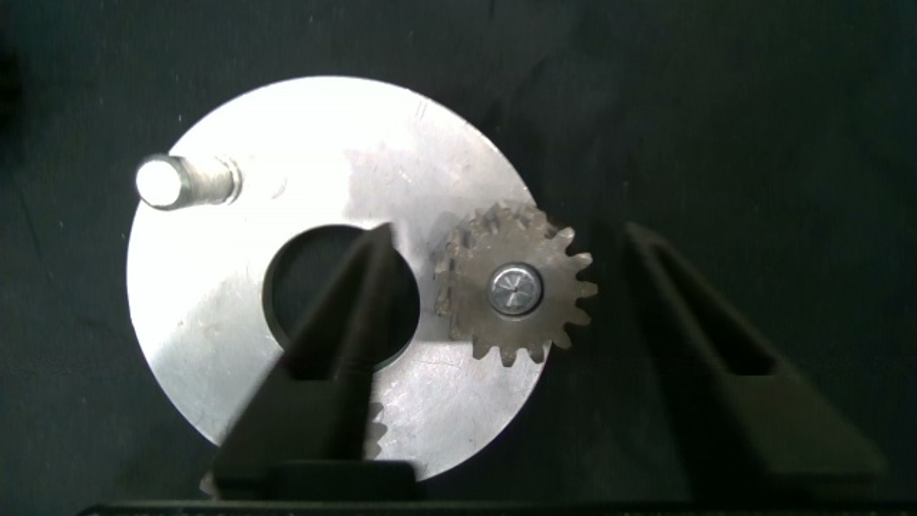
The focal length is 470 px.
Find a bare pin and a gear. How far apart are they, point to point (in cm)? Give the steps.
Bare pin: pixel (169, 181), depth ≈ 12.6 cm
Gear: pixel (513, 291), depth ≈ 11.5 cm
Offset across the image ≈ 9.7 cm
Depth offset = 12.6 − 11.5 = 1.1 cm
Total distance = √(offset across the image² + depth offset²) = √(9.7² + 1.1²) = 9.8 cm
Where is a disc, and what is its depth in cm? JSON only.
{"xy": [215, 344], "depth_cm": 15.3}
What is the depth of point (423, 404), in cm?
15.7
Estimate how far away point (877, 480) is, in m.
0.06
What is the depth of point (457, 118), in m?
0.14
